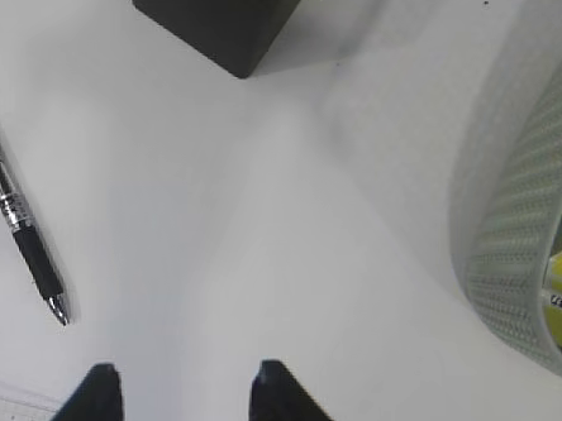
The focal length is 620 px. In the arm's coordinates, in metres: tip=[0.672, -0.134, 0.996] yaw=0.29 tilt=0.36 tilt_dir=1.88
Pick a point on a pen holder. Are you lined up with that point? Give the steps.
Pen holder: pixel (228, 14)
Where the gripper would land: (178, 275)
Offset right in the picture ~ 0.020 m
Offset up in the picture ~ 0.115 m
Picture right, in the arm's axes = (cos(yaw), sin(yaw)) = (cos(0.29), sin(0.29)) = (0.958, 0.286)
Picture up, in the arm's axes = (-sin(yaw), cos(yaw)) = (-0.286, 0.958)
Move = offset right * picture right + offset up * picture up = 0.020 * (0.958, 0.286) + 0.115 * (-0.286, 0.958) = (-0.014, 0.116) m
Target = tip + move = (0.672, -0.134) + (-0.014, 0.116) = (0.658, -0.018) m
Length of the move = sqrt((-0.014)**2 + 0.116**2) = 0.117 m
Lined up (within 0.02 m)? 0.117 >= 0.02, so no
